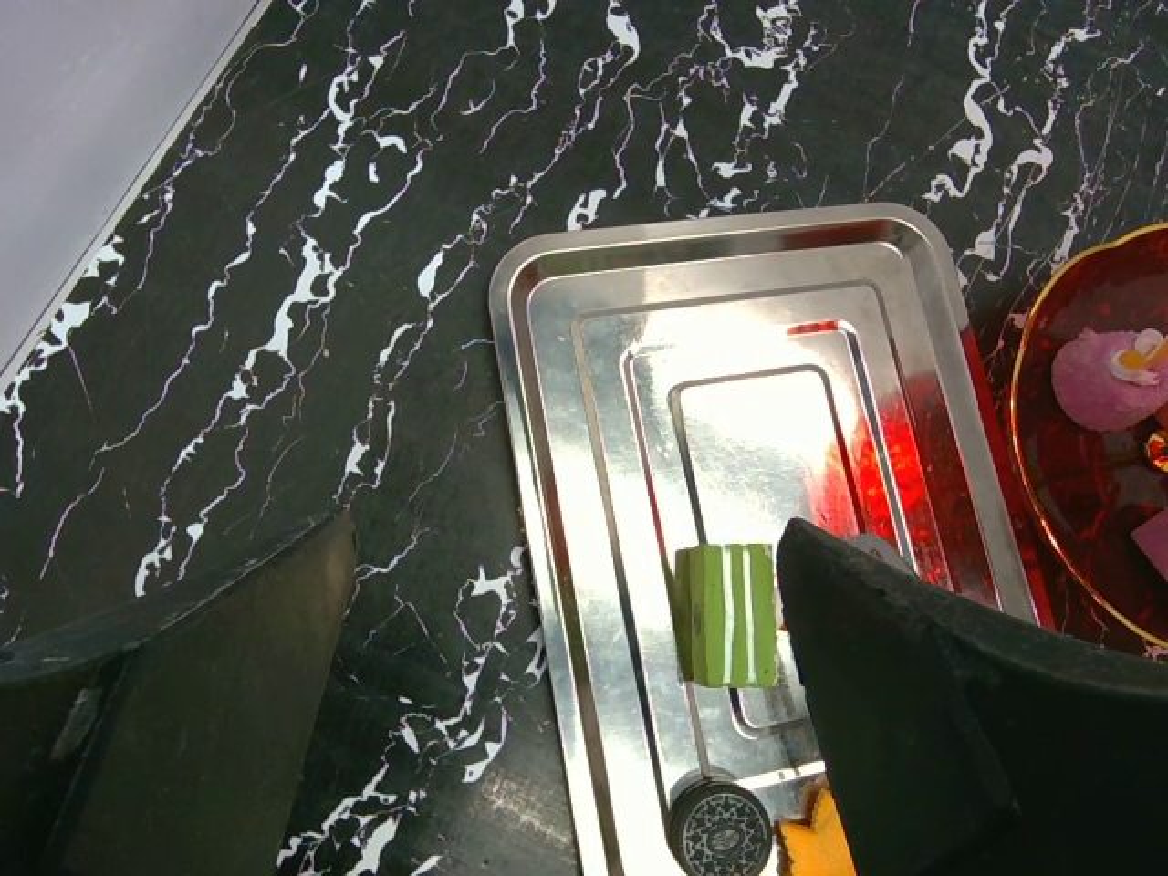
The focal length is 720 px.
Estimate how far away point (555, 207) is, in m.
0.38
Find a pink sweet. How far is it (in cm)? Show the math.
Position in the image: (1097, 400)
Edges: (1109, 333), (1109, 429)
Size in pixels = 429 - 333 = 96 px
Physical size ~ 5.3 cm
Distance from the camera = focal length * physical size / size in pixels = 720 * 5.3 / 96 = 39.8 cm
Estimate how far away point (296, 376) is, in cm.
34.7
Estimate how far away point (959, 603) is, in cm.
9.8
